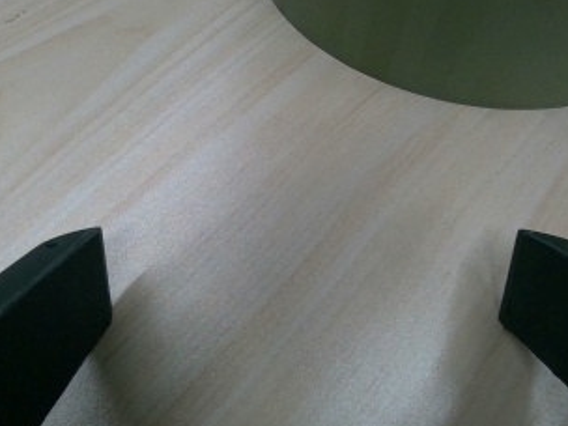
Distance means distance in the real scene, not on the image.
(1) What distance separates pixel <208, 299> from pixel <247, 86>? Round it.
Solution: About 0.07 m
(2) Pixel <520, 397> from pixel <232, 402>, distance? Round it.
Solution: About 0.06 m
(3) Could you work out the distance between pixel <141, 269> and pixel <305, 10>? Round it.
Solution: About 0.10 m
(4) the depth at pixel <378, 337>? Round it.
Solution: About 0.09 m
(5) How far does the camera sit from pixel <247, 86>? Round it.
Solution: About 0.13 m
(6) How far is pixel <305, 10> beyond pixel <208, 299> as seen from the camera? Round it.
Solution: About 0.03 m
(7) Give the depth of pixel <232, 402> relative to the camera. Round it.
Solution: About 0.09 m
